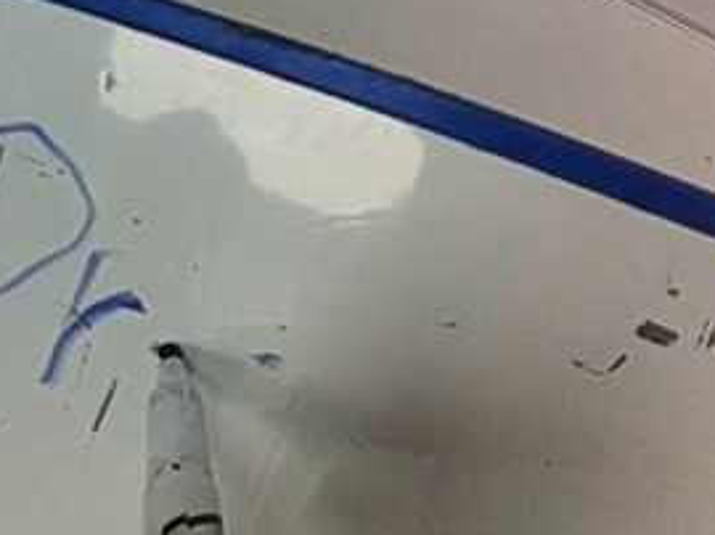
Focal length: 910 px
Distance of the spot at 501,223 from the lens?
0.130 metres
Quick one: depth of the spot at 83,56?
0.129 metres
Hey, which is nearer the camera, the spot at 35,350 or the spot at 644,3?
the spot at 35,350
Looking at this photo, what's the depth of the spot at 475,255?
0.132 metres
